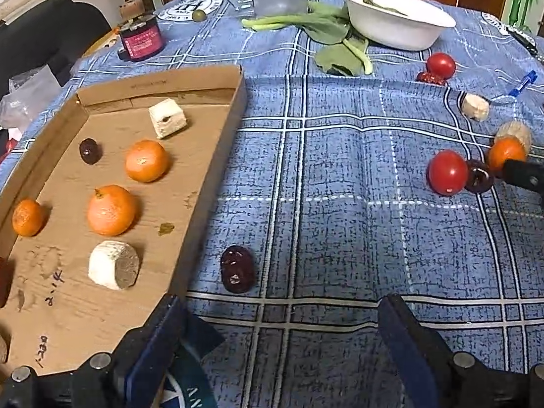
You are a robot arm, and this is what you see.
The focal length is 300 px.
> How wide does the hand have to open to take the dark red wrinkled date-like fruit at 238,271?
1.9cm
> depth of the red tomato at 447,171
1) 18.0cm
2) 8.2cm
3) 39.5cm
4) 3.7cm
1
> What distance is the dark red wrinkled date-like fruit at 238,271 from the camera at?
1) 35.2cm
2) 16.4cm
2
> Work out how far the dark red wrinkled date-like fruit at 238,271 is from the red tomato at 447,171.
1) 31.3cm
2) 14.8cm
2
